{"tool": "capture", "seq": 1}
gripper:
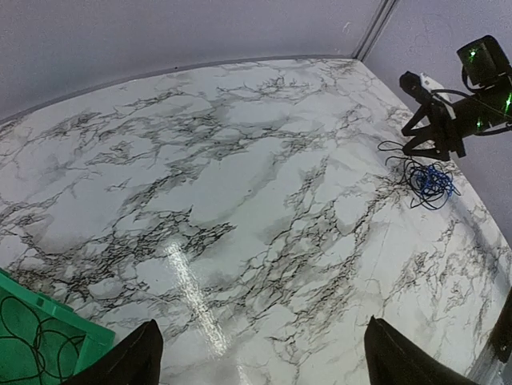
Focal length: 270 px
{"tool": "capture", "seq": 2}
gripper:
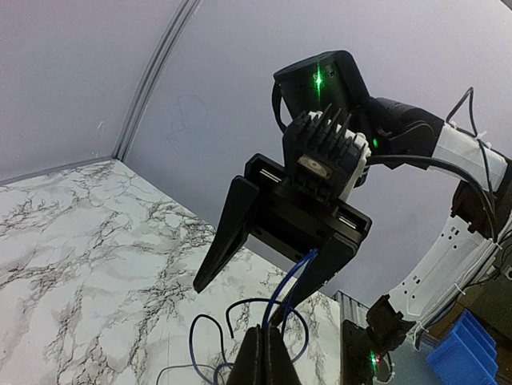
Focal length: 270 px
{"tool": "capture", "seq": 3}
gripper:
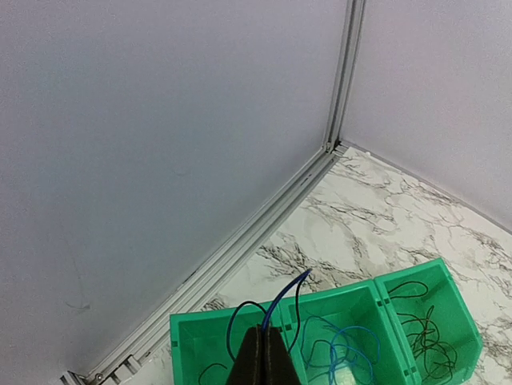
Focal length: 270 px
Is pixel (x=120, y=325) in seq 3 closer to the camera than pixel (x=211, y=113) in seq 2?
Yes.
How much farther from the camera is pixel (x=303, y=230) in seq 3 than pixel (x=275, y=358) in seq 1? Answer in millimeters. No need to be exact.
201
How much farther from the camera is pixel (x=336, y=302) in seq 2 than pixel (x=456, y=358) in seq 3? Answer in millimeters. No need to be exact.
361
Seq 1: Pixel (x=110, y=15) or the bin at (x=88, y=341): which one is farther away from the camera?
pixel (x=110, y=15)
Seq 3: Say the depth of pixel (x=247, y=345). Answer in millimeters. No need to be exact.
78
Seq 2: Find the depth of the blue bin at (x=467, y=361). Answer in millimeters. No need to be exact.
424
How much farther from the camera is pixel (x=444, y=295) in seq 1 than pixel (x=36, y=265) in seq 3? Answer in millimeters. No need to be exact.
151
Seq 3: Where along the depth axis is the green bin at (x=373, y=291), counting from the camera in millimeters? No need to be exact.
289
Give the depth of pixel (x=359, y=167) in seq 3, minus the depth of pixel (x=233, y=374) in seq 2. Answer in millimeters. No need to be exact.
505
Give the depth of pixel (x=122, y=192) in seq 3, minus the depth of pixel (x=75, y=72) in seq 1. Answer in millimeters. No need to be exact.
-105
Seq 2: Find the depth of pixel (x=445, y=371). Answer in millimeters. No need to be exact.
471
